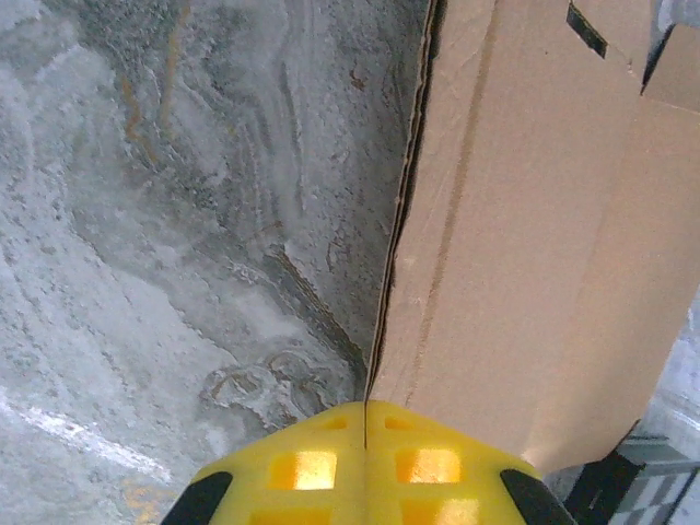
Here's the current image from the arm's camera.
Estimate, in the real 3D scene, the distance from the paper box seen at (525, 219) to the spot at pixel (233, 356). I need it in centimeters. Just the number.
17.0
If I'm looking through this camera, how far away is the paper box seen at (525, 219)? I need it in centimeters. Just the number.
23.9
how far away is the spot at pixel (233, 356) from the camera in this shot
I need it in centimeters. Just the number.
18.8
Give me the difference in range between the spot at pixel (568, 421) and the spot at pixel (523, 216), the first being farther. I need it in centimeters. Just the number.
11.8
